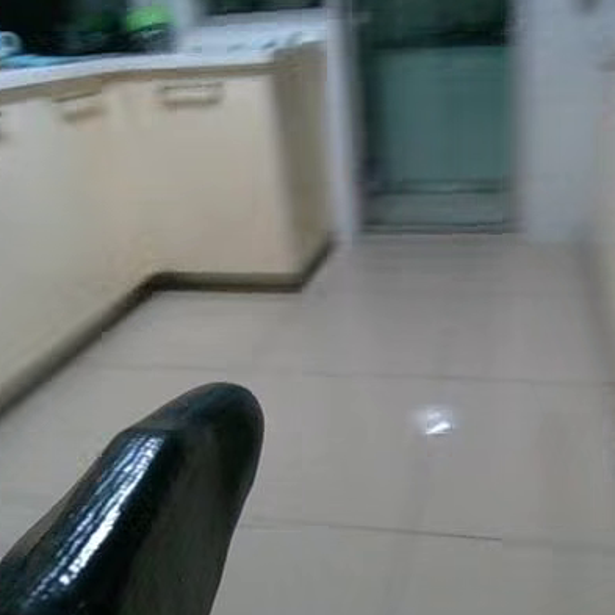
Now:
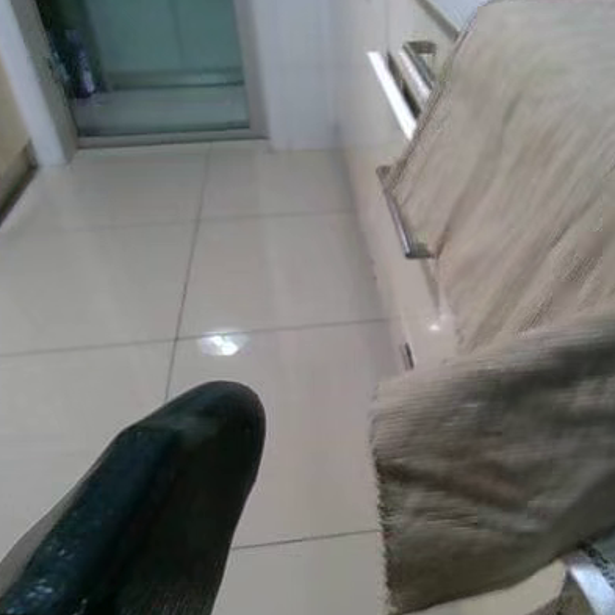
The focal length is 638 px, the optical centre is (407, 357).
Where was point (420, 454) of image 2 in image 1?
out of view
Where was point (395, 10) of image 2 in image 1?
out of view
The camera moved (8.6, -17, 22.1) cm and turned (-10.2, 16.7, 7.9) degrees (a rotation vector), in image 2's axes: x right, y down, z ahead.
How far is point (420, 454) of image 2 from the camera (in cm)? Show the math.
Same point in image 1: out of view, so can't triangulate
Depth by eye: about 17.5 cm
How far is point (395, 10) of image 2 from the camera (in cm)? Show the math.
Same point in image 1: out of view, so can't triangulate
Depth by eye: about 73.7 cm
